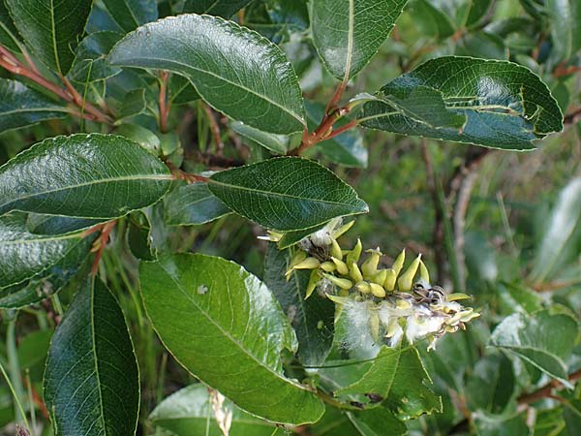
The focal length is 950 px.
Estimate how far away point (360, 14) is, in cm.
17.5
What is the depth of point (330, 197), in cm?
16.9
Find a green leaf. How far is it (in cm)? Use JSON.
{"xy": [473, 99], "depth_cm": 17.9}
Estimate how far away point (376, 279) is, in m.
0.176
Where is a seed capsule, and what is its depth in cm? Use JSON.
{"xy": [409, 275], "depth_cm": 17.5}
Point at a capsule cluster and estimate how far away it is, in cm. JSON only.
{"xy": [379, 291], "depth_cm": 17.4}
